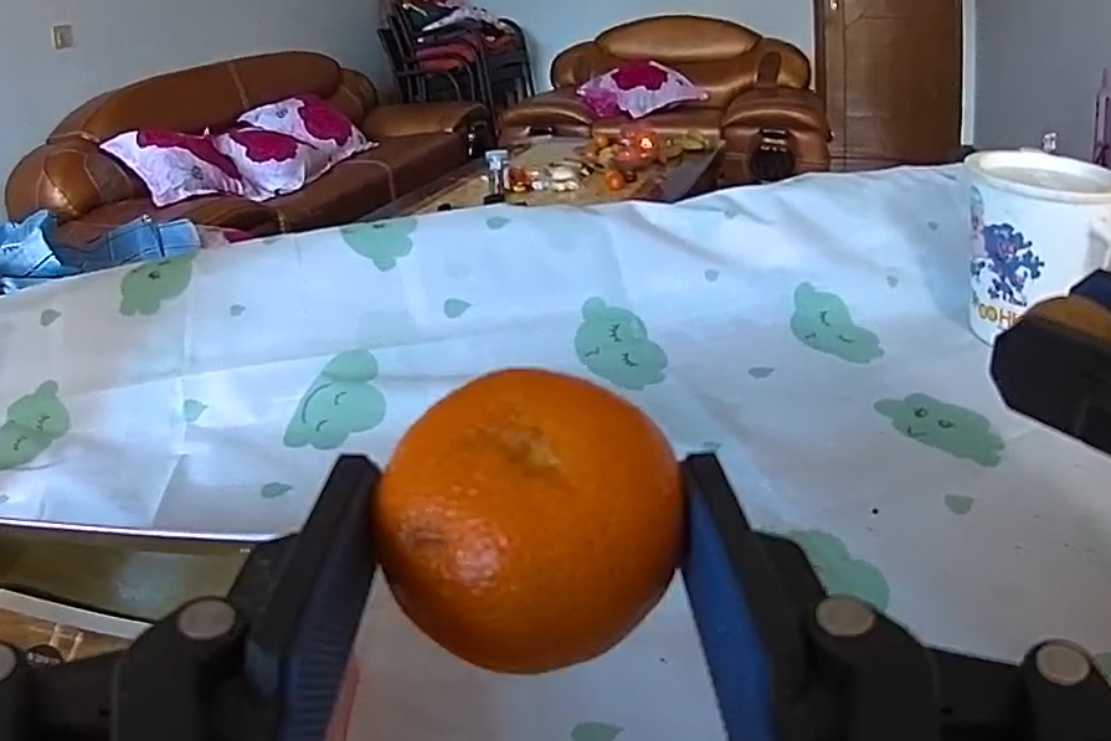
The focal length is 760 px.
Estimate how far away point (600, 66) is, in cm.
382.7
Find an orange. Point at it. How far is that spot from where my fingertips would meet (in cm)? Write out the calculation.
Where the fingertips would meet: pixel (524, 478), depth ≈ 13.1 cm
Orange: pixel (530, 509), depth ≈ 9.5 cm
Ahead = object depth - fingertip depth = 9.5 - 13.1 = -3.6 cm
Right of the fingertips ≈ 0.1 cm
Down from the fingertips ≈ -0.5 cm
Total distance = √(ahead² + right² + down²) = √((-3.6)² + 0.1² + (-0.5)²) = 3.6 cm
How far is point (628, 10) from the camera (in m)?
4.125
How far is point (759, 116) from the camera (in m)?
3.191
